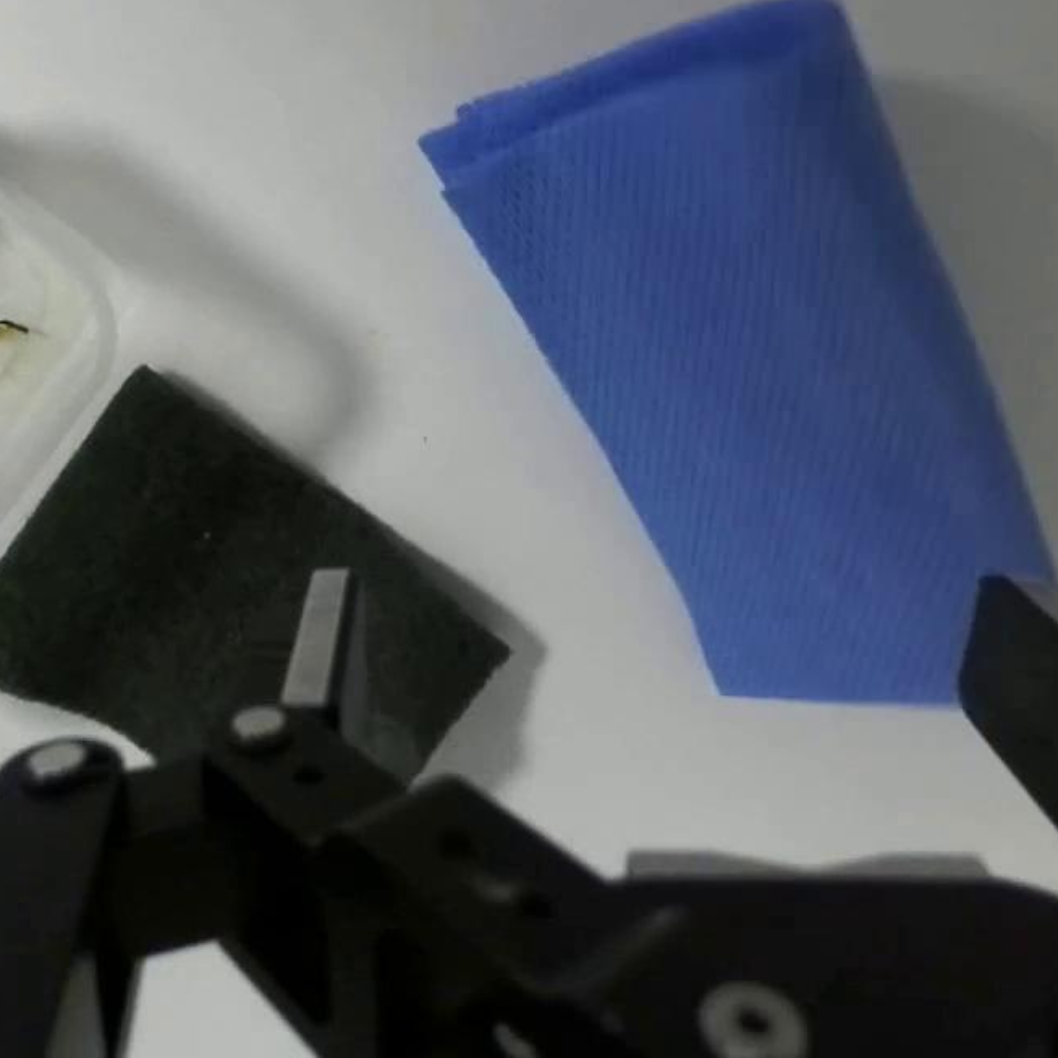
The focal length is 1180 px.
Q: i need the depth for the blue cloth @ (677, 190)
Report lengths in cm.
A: Depth: 28.0 centimeters.
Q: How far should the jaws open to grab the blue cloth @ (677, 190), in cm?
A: I'd put it at 9.4 centimeters.
